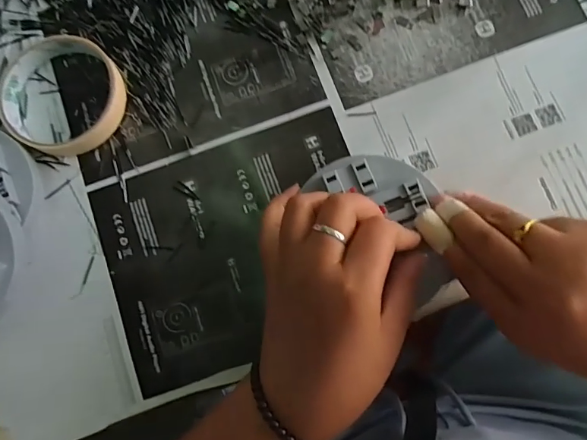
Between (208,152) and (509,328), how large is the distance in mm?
208

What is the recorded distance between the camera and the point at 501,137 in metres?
0.29

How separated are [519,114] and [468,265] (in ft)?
0.42

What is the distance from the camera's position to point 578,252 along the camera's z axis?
0.20 meters

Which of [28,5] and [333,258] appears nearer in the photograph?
[333,258]

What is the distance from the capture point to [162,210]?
29.4 cm

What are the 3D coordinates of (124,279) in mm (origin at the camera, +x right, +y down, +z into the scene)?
(-114, 39, 289)

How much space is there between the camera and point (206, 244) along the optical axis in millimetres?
290

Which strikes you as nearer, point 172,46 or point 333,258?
point 333,258

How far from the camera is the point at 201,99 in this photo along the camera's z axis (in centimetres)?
30.1

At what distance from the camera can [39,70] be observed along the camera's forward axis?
0.30 metres

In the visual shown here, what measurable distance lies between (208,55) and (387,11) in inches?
5.27

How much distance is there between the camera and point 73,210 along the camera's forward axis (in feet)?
1.02

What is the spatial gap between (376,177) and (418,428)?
0.734ft

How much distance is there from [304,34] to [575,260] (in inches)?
8.65

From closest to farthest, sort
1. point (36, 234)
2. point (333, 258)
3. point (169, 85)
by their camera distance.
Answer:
point (333, 258), point (36, 234), point (169, 85)

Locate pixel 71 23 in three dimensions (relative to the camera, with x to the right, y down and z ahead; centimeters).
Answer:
(-16.6, -14.7, 30.5)

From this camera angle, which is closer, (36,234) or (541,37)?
(36,234)

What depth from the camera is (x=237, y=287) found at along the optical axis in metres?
0.29

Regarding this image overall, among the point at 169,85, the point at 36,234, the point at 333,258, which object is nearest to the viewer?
the point at 333,258

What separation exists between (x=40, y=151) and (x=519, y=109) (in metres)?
0.33

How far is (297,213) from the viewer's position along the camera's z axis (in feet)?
0.78

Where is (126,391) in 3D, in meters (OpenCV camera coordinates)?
(-0.108, 0.109, 0.281)
